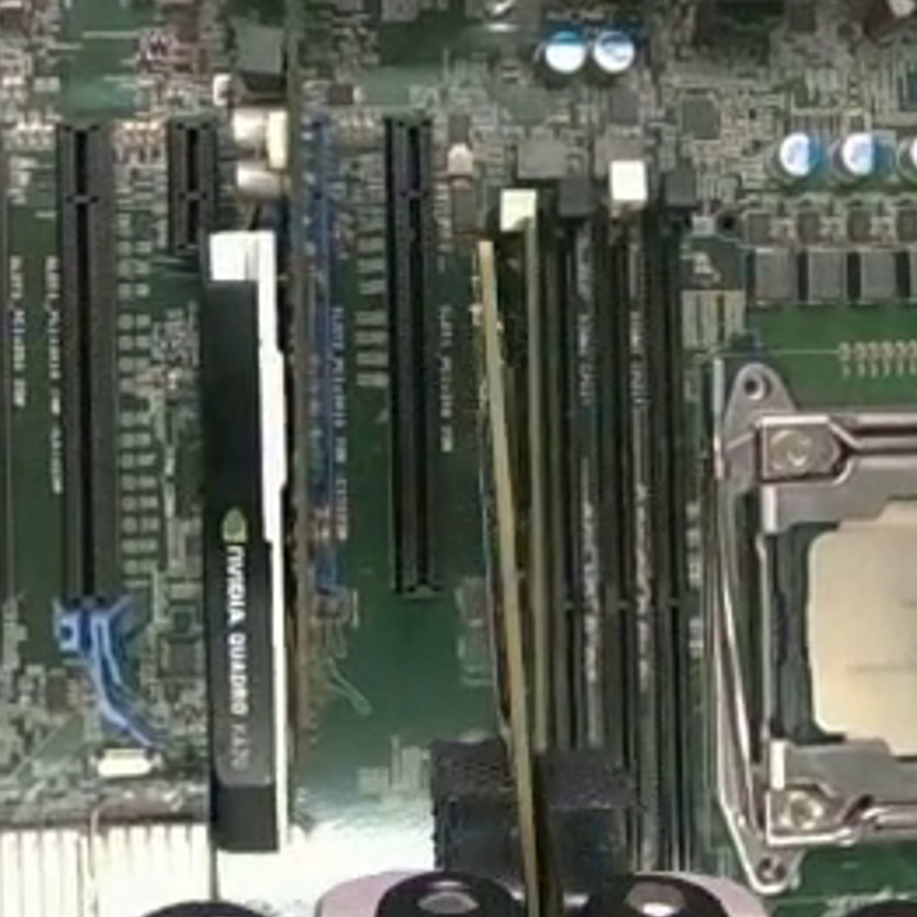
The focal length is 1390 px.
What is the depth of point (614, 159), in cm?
26.8
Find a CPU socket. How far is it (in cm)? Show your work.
Location: (911, 691)
Opposite edges: (894, 410), (916, 833)
Apparent size = sqrt((916 - 894)^2 + (833 - 410)^2) = 424 px
Actual size ≈ 8.2 cm
Depth = focal length * actual size / apparent size = 1390 * 8.2 / 424 = 26.9 cm
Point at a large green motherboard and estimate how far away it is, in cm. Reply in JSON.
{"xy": [383, 96], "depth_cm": 27.0}
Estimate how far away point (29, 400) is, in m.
0.262
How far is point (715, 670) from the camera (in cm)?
26.8
